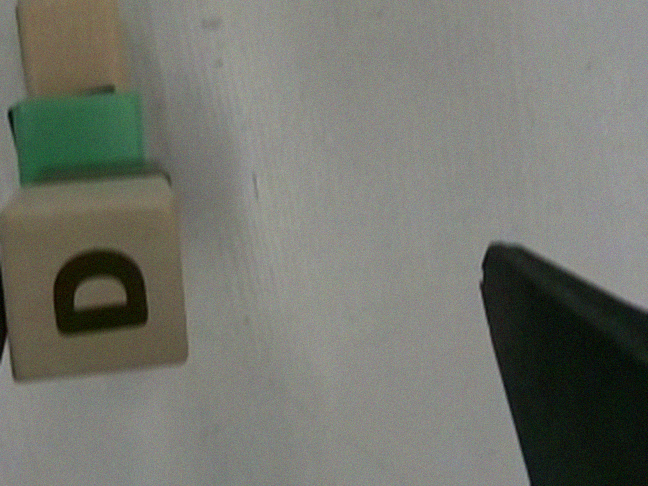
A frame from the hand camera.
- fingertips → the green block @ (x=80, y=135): 60 mm
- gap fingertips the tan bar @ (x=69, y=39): 118 mm
